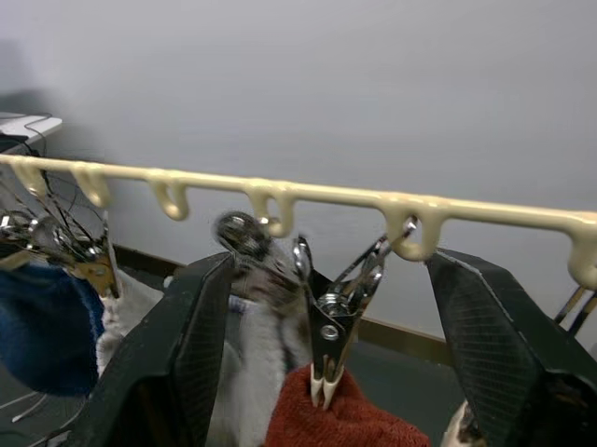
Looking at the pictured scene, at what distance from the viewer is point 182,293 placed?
7.8 cm

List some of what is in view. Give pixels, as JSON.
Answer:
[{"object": "silver clip", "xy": [326, 334]}]

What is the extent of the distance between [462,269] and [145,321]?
71mm

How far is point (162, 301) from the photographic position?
0.254 ft

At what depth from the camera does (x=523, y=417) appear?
0.062m

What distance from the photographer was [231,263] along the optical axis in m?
0.103

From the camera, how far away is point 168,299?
77 mm

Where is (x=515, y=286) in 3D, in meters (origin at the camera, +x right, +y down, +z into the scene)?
(0.045, 0.014, 0.075)

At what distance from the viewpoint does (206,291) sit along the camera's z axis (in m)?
0.079

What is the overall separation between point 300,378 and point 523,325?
79 mm

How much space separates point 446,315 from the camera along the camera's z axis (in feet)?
0.297

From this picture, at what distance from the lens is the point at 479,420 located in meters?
0.073

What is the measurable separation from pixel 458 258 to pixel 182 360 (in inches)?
2.63

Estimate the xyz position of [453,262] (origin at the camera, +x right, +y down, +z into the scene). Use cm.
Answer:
(3.8, 1.0, 8.9)
